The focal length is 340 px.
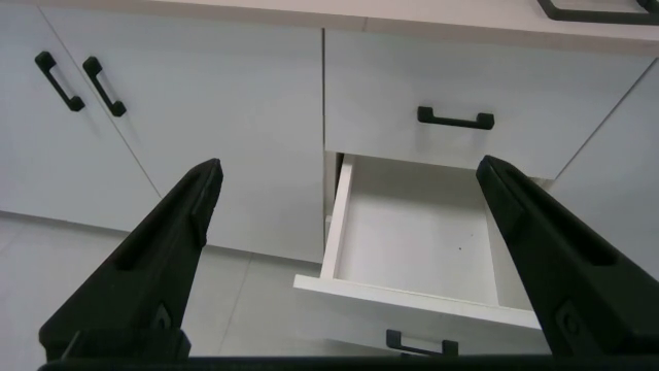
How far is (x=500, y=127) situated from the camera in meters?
0.486

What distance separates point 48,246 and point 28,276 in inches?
3.76

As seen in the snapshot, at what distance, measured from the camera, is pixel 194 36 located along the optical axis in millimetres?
454

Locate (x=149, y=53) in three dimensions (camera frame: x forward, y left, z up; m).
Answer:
(0.487, 0.258, 0.199)

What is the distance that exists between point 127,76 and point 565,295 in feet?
2.025

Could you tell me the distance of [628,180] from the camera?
52.5 centimetres

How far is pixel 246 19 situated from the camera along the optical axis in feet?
1.332

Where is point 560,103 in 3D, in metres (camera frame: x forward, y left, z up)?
(0.443, -0.304, 0.115)

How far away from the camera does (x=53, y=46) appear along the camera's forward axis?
513 millimetres

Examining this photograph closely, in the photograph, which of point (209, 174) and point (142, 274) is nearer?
point (142, 274)

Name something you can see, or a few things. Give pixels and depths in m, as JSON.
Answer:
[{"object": "open drawer", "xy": [413, 237], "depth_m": 0.679}]

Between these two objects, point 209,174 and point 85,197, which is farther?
point 85,197

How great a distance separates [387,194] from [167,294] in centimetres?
67.6

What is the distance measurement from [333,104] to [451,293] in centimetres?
39.2

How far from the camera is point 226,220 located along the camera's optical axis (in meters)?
0.813

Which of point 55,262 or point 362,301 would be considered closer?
point 362,301

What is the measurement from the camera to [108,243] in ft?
3.424

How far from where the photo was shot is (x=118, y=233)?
41.96 inches
